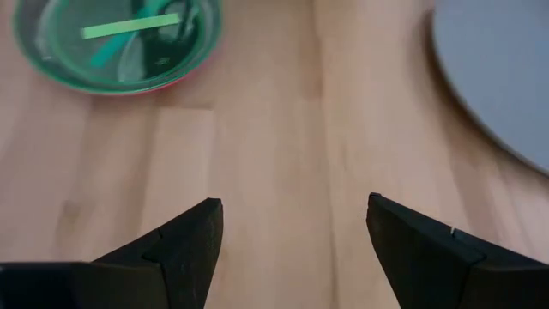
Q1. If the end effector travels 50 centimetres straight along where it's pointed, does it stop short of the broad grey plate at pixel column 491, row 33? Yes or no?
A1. no

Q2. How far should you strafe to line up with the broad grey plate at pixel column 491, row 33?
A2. My estimate is 22.6 centimetres to the right.

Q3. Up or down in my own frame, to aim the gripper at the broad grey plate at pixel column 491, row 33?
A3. Go up.

